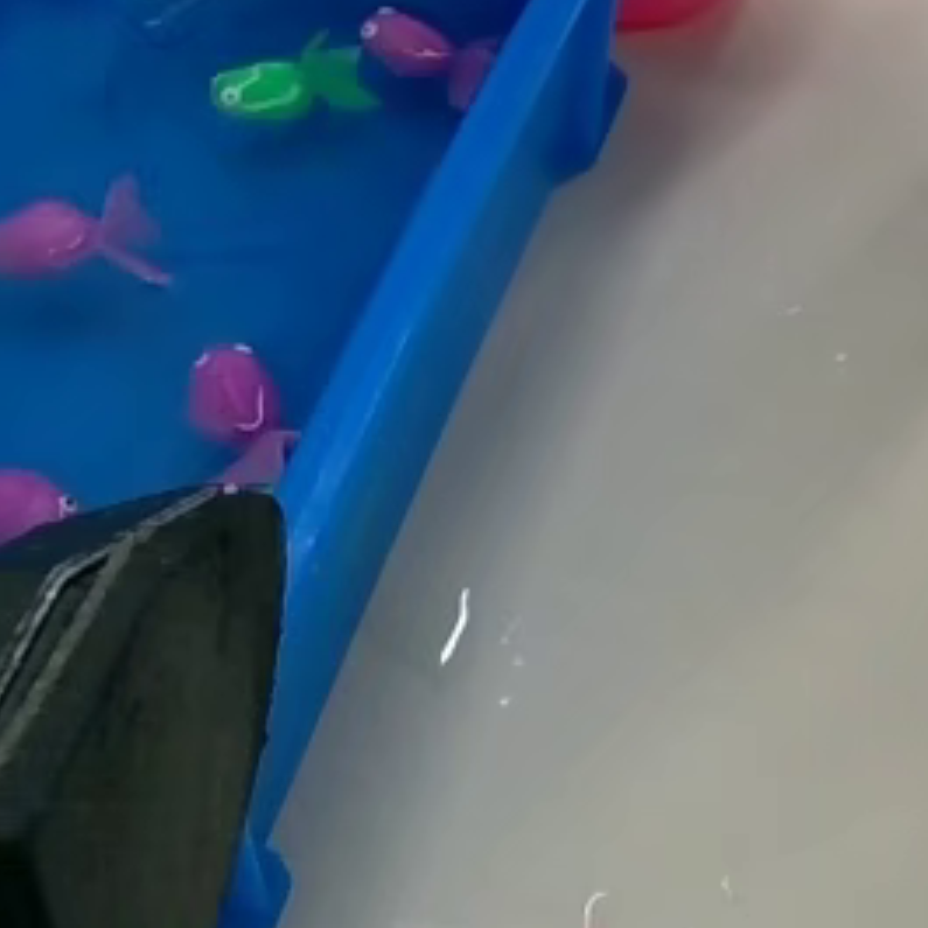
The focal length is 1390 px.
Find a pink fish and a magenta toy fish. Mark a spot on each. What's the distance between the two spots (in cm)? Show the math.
Pink fish: at (232, 397), depth ≈ 27.7 cm
Magenta toy fish: at (47, 239), depth ≈ 28.5 cm
Difference in the image plane ≈ 5.4 cm
Depth difference = 28.5 - 27.7 = 0.8 cm
Distance = √(difference in the image plane² + depth difference²) = √(5.4² + 0.8²) = 5.5 cm
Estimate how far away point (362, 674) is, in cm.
27.1
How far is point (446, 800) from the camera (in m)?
0.26
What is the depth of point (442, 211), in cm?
23.2
